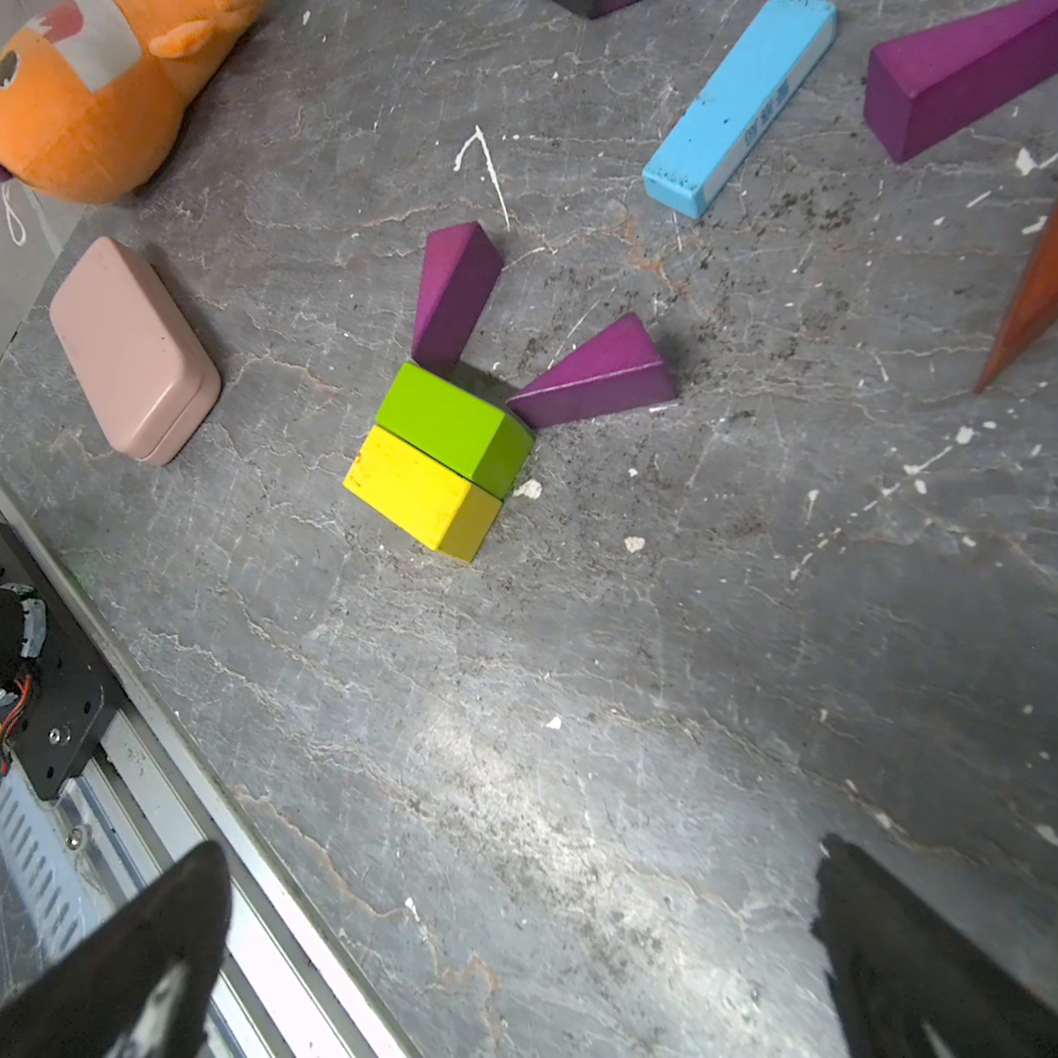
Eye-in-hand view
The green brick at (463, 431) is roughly 2.9 cm across.
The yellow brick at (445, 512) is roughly 2.8 cm across.
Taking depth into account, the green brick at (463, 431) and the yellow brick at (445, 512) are 3.2 cm apart.
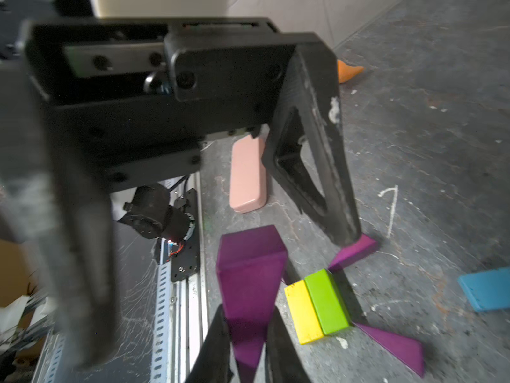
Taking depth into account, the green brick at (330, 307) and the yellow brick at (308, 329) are 3.3 cm apart.
